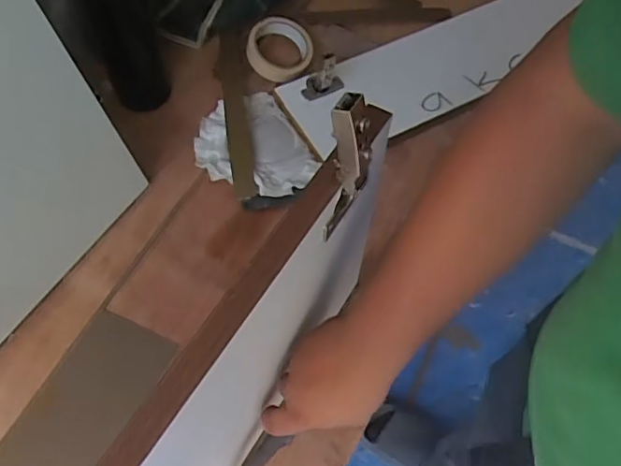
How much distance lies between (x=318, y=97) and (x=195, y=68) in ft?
0.633

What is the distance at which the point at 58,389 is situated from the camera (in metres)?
0.623

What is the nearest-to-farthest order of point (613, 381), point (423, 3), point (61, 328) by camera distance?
point (613, 381) < point (61, 328) < point (423, 3)

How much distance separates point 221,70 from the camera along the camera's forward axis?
0.819m

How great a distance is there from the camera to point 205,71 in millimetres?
819

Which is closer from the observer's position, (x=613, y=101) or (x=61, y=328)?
(x=613, y=101)

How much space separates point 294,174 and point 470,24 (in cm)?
39.5

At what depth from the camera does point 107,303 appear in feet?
2.161

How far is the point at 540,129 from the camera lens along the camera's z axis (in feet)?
1.000

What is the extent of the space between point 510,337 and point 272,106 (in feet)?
2.543

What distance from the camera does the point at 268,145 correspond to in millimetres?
770

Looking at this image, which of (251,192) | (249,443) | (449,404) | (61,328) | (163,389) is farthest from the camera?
(449,404)

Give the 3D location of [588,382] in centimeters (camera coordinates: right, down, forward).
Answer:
(14.8, 8.0, 29.4)

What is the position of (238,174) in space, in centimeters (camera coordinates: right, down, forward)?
(-9.6, -7.8, 73.7)

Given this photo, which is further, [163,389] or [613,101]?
[163,389]

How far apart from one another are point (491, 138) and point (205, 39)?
2.125ft

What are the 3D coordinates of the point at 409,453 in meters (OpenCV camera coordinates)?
(0.208, 0.463, 1.157)

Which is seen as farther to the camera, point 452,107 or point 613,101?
point 452,107

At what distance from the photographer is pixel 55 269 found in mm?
678

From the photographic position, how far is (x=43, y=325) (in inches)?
25.36

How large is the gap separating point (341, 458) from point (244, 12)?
66.8 centimetres

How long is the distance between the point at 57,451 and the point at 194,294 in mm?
227

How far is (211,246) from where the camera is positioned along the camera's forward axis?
0.707 meters
